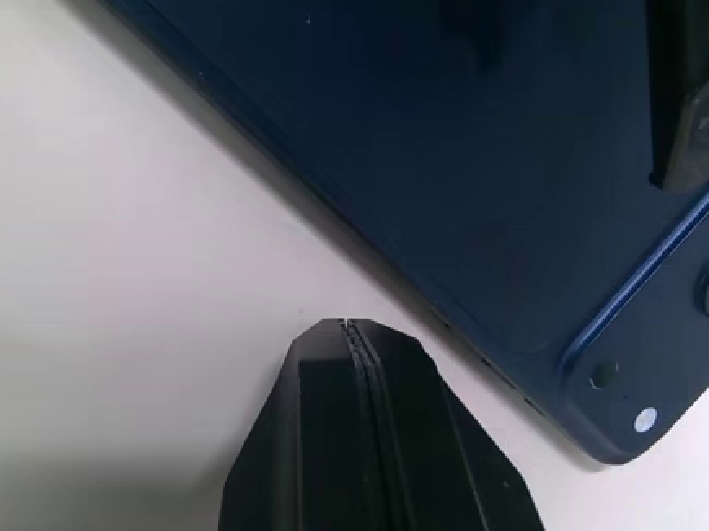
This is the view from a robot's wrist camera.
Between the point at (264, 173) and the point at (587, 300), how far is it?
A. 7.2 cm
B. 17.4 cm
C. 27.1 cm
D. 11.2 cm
A.
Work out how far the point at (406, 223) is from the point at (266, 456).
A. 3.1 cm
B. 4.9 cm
B.
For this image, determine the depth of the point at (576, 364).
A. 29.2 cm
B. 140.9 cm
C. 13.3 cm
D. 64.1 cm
C.
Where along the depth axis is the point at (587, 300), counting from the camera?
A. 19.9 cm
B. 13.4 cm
B.
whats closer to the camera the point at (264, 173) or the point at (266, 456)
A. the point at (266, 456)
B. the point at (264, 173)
A.
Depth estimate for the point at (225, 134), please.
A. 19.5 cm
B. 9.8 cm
B.
